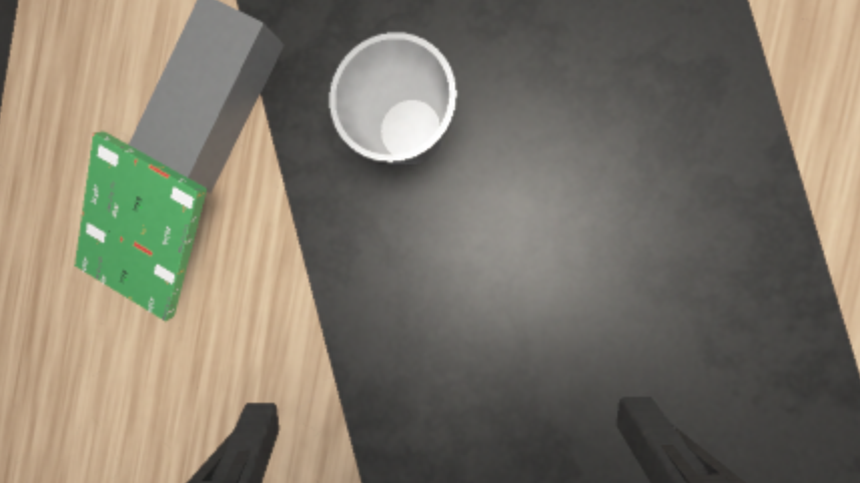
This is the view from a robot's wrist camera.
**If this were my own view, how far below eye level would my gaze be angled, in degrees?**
84

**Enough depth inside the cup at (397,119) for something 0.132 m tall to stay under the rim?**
No.

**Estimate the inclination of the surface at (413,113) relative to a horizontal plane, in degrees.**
1

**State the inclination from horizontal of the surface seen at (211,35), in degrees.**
0

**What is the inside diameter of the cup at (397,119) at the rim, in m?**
0.055

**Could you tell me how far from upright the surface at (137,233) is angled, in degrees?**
69

